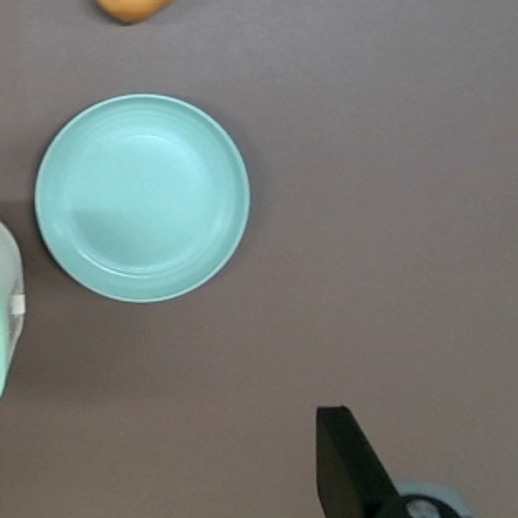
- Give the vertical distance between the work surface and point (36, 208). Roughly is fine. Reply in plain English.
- Measured up from the work surface, point (36, 208) is at 2 cm.
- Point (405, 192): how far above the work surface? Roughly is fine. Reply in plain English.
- Measured up from the work surface, point (405, 192) is at 0 cm.
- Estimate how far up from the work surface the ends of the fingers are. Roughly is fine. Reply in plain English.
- The tool tip's height over the work surface is 47 cm.
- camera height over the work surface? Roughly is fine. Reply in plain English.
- The lens's height over the work surface is 61 cm.
